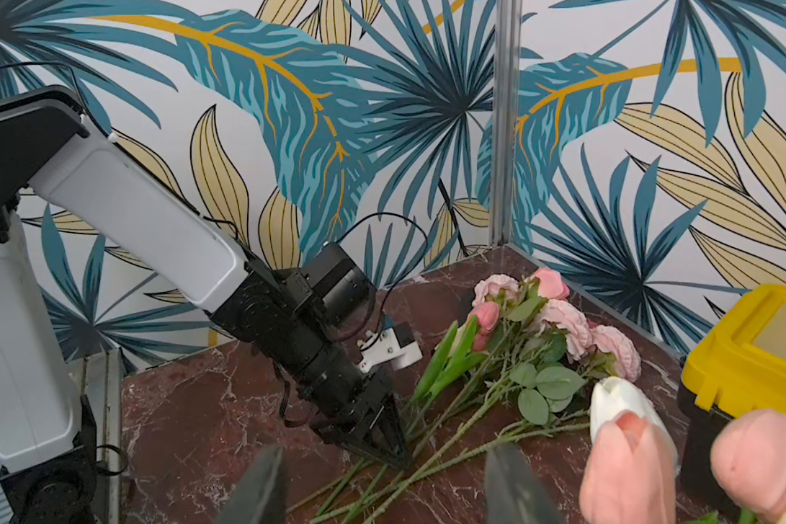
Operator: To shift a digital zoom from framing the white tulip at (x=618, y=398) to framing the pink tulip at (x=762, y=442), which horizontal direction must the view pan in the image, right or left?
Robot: right
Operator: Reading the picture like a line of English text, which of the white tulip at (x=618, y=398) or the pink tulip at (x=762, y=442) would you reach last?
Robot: the pink tulip
